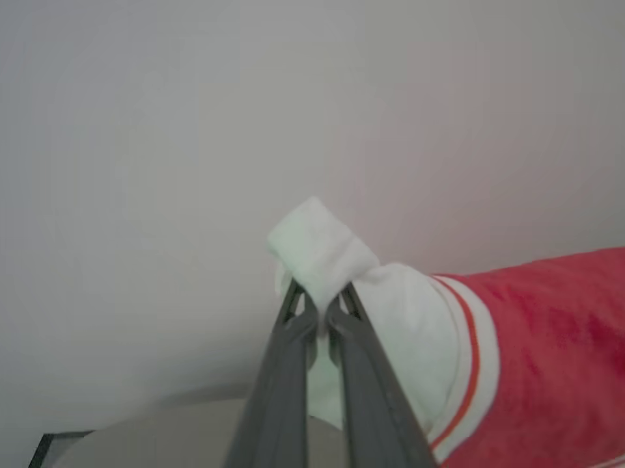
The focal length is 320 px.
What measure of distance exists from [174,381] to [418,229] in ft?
1.23

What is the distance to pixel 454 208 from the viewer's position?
0.35 meters

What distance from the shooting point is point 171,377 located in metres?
0.43

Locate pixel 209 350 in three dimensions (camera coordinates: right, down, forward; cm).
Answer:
(-12.4, 14.1, 39.1)

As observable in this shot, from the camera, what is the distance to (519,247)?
36.5 cm

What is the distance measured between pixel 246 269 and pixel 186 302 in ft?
0.25

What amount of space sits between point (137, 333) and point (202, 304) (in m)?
0.10

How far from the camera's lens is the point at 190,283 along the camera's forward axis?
350 mm

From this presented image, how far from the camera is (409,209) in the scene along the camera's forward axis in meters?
0.35

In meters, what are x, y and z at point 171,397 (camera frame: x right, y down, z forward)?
(-0.201, 0.234, 0.461)

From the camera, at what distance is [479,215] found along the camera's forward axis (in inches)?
13.99

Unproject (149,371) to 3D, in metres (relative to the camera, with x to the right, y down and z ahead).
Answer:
(-0.215, 0.181, 0.425)

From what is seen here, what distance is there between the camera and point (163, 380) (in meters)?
0.44

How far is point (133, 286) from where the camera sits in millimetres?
351

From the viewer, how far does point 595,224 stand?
368mm
